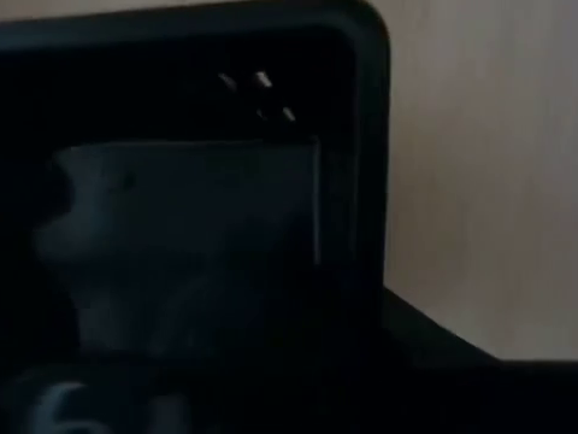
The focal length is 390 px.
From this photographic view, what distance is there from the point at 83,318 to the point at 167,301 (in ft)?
0.12

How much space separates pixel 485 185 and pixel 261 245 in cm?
8.2

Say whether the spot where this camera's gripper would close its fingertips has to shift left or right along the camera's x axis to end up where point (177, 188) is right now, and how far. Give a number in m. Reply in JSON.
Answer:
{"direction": "left", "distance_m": 0.055}

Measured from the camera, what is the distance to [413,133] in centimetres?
13.8

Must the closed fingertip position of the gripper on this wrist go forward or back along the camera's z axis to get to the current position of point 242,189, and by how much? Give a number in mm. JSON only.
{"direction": "forward", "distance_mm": 30}

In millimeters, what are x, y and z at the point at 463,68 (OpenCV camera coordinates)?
(61, -52, 133)

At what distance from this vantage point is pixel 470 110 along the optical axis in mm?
133

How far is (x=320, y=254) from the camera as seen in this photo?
0.452 ft

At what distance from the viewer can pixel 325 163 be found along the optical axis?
0.13 m

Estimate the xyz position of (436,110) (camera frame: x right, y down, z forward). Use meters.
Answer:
(0.052, -0.038, 0.135)

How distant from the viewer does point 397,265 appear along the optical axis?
14.3 cm

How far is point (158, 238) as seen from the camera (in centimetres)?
14.5

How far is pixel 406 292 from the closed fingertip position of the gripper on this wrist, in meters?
0.04

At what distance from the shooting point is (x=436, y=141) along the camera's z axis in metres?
0.14

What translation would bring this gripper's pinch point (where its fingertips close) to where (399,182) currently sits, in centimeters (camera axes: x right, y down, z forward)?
(2.5, -3.2, 3.1)

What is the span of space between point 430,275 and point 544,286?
0.04 metres

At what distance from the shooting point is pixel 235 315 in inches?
5.63

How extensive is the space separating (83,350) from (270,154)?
4.15 inches

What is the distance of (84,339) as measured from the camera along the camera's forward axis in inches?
6.02

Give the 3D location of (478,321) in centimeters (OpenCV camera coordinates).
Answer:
(6.9, 3.8, 13.8)

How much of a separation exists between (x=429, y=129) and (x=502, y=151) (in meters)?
0.03

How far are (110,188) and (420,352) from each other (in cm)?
12.5
